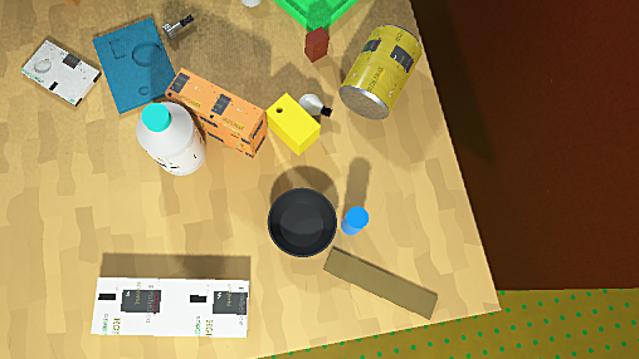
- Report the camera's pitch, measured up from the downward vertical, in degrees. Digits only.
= 14
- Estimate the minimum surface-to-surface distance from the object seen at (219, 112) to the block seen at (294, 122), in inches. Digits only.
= 0.4
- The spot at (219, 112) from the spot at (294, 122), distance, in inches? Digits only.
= 4.0
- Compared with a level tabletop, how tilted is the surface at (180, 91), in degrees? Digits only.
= 1
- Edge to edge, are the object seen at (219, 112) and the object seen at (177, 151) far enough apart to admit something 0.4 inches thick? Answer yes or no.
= No.
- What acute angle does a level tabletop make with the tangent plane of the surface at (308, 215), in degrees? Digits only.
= 0
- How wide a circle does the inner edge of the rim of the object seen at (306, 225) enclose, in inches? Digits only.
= 3.2
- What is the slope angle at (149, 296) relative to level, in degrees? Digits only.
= 0
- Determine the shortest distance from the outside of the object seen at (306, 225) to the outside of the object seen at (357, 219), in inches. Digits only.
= 0.3
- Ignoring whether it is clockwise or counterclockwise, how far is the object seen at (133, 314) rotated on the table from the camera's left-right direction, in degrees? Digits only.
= 0
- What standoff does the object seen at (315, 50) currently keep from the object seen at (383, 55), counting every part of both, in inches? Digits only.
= 1.8
